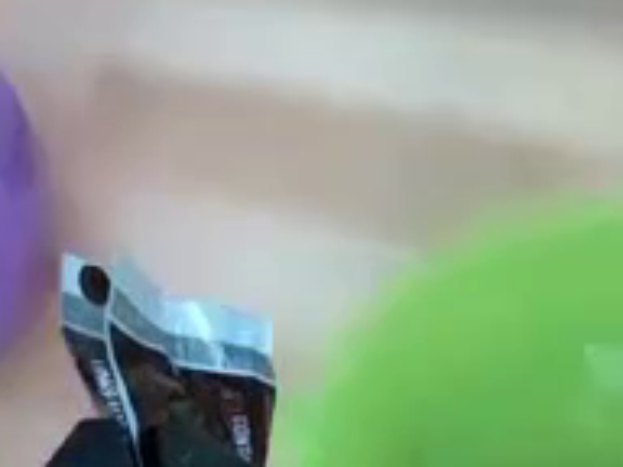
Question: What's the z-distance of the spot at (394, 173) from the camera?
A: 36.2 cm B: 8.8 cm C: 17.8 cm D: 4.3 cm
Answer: A: 36.2 cm

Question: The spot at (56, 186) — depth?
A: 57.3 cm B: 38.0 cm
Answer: B: 38.0 cm

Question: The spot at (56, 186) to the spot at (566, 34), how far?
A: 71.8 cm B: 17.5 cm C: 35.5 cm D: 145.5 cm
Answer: B: 17.5 cm

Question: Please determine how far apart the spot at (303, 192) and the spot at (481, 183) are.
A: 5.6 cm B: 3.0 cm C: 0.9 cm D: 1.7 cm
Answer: A: 5.6 cm

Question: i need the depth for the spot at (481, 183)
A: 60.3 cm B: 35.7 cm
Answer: B: 35.7 cm

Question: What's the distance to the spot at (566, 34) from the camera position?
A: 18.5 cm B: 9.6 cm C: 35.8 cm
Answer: C: 35.8 cm

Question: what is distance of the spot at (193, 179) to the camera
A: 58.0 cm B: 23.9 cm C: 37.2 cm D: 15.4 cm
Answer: C: 37.2 cm

